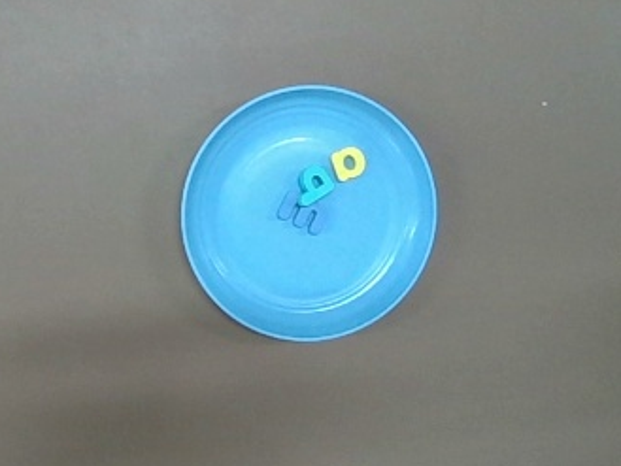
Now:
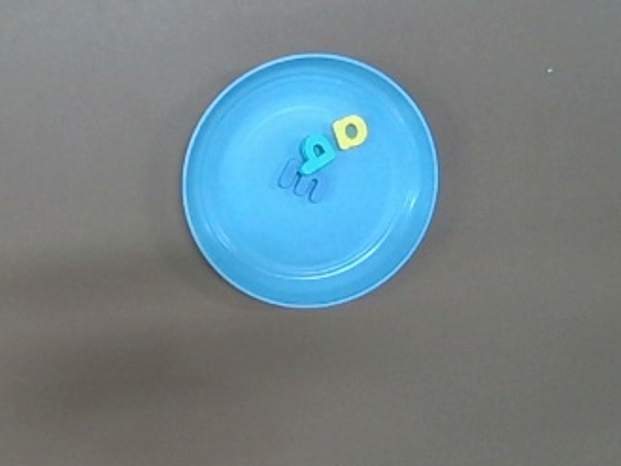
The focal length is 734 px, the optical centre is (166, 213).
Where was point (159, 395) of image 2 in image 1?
[157, 432]
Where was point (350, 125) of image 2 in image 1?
[348, 157]
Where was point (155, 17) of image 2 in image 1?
[154, 51]
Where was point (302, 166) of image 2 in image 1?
[301, 198]
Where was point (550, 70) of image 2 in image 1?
[544, 103]
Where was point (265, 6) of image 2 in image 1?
[262, 40]
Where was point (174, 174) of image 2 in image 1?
[173, 206]
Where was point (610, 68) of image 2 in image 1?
[604, 102]
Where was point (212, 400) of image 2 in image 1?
[212, 438]
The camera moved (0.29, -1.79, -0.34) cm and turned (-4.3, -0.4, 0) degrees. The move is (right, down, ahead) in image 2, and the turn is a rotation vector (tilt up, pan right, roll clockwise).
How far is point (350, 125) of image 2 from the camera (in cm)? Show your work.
In image 1: (348, 157)
Lens distortion: small
Corrected for the turn = (348, 157) rotated by (4.3, 0.4, 0) degrees = (355, 101)
Parallax in y = 101 - 125 = -24 px
Pixels from centre = 101 - 213 = -112 px
Depth = (focal length * move down - pixels from centre * move ahead) / parallax = (734 * (-1.79) - (-112) * (-0.34)) / (-24) = (-1313.86 - 38.08) / (-24) = -1351.94 / (-24) = 56.3 cm
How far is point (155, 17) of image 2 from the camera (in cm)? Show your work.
In image 1: (154, 51)
Lens distortion: small
Corrected for the turn = (154, 51) rotated by (4.3, 0.4, 0) degrees = (159, -8)
Parallax in y = -8 - 17 = -25 px
Pixels from centre = -8 - 213 = -221 px
Depth = (focal length * move down - pixels from centre * move ahead) / parallax = (734 * (-1.79) - (-221) * (-0.34)) / (-25) = (-1313.86 - 75.14) / (-25) = -1389 / (-25) = 55.6 cm
